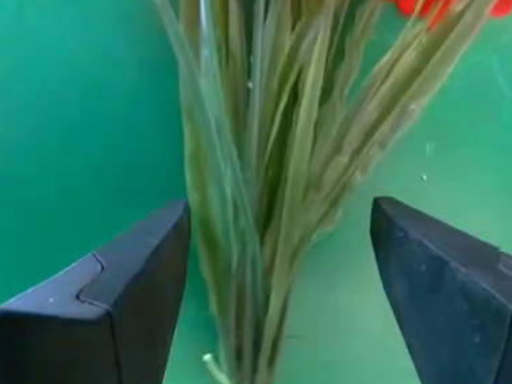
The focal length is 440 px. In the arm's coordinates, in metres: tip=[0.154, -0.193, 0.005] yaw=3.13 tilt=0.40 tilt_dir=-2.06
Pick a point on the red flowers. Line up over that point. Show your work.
Red flowers: pixel (280, 176)
Going straight down, the gripper lands at: (292, 219)
Error right in the image: about -0.003 m
Error up in the image: about 0.010 m
Image right, in the arm's axes = (cos(yaw), sin(yaw)) = (cos(3.13), sin(3.13)) = (-1.000, 0.012)
Image up, in the arm's axes = (-sin(yaw), cos(yaw)) = (-0.012, -1.000)
Move = error right * image right + error up * image up = -0.003 * (-1.000, 0.012) + 0.010 * (-0.012, -1.000) = (0.003, -0.010) m
New position = tip + move = (0.154, -0.193) + (0.003, -0.010) = (0.157, -0.203) m
Length of the move = sqrt(0.003^2 + (-0.010)^2) = 0.010 m
Already lined up (within 0.02 m)? 0.010 < 0.02, so yes
